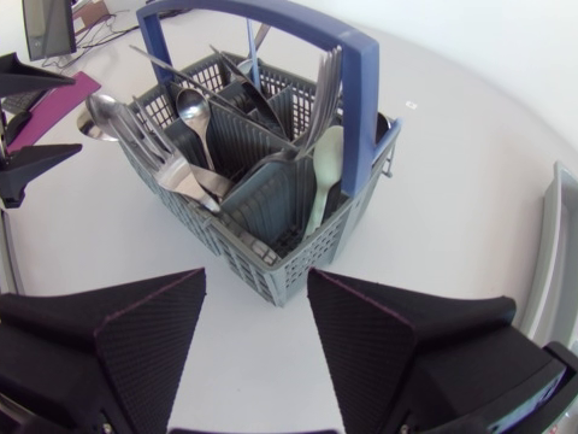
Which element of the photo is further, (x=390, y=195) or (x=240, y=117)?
(x=390, y=195)

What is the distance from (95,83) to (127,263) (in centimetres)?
53.0

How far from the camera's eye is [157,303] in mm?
72

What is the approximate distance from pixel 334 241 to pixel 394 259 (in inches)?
4.03

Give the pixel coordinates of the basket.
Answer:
[289,258]

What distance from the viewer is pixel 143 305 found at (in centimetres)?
6.3

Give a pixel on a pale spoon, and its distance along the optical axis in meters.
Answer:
(325,158), 0.155 meters

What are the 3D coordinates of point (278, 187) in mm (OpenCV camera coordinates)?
(-7, -22, 201)

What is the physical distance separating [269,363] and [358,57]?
0.232m

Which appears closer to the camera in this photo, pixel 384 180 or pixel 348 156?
pixel 348 156

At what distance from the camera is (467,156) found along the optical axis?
1.087 feet

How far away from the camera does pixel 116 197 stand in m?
0.311

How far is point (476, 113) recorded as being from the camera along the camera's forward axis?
38.3 centimetres

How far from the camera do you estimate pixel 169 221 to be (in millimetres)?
291

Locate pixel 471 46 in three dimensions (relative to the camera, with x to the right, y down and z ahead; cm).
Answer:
(42.2, -36.6, 42.0)

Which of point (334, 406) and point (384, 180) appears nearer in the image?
point (334, 406)

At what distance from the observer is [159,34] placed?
7.40 inches

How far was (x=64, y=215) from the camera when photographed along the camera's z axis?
0.299 meters

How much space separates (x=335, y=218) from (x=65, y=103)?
0.710m
